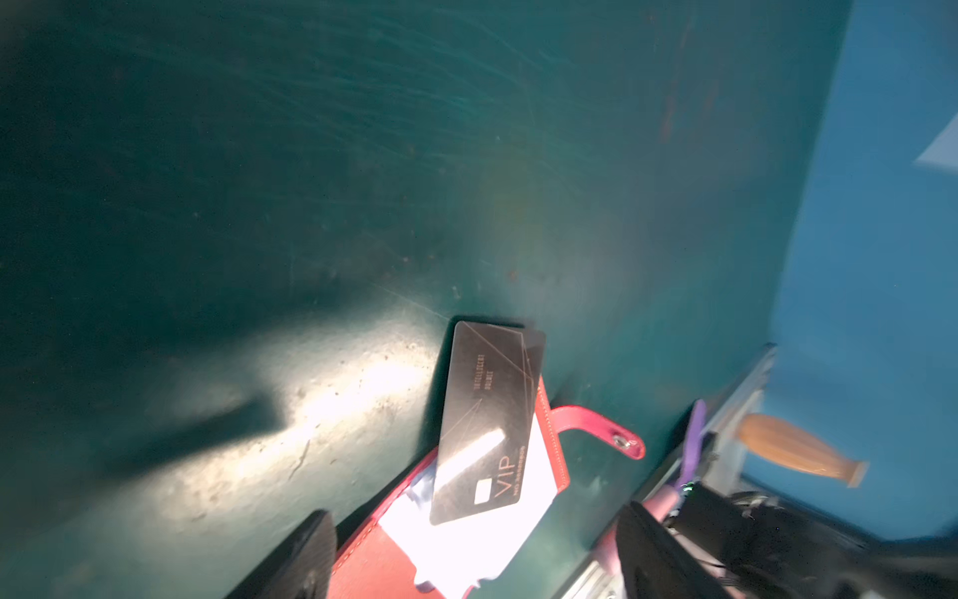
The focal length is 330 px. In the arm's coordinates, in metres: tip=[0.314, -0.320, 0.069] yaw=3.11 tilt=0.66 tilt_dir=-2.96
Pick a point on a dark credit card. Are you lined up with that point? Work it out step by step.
Dark credit card: at (497, 354)
Going straight down, the gripper lands at: (397, 412)
Error right in the picture ≈ 0.048 m
Error up in the picture ≈ 0.013 m
Picture right, in the arm's axes = (cos(yaw), sin(yaw)) = (cos(3.11), sin(3.11)) = (-1.000, 0.032)
Picture up, in the arm's axes = (-sin(yaw), cos(yaw)) = (-0.032, -1.000)
Move = error right * picture right + error up * picture up = 0.048 * (-1.000, 0.032) + 0.013 * (-0.032, -1.000) = (-0.048, -0.011) m
New position = tip + move = (0.314, -0.320) + (-0.048, -0.011) = (0.266, -0.331) m
Distance to move = sqrt((-0.048)^2 + (-0.011)^2) = 0.049 m
Lined up (within 0.02 m)? 0.049 >= 0.02, so no
